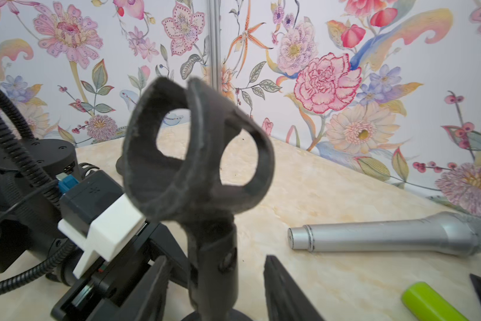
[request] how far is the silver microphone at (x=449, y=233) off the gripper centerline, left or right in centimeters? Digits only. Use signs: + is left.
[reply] -28.3
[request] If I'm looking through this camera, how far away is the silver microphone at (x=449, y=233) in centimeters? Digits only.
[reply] 24.1
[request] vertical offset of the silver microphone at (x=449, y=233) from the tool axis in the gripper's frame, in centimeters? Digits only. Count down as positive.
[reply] 9.8
